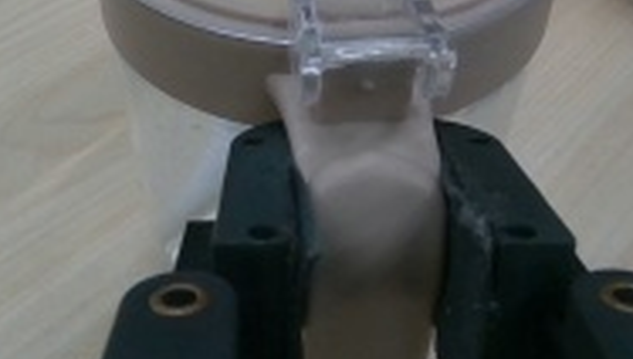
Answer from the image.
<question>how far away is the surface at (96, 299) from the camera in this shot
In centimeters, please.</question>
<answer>17.7</answer>
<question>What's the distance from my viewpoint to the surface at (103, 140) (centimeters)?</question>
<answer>21.2</answer>
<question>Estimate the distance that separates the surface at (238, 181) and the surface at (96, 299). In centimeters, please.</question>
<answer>10.8</answer>
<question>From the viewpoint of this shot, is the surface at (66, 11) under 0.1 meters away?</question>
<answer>no</answer>
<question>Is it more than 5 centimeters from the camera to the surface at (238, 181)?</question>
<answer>yes</answer>
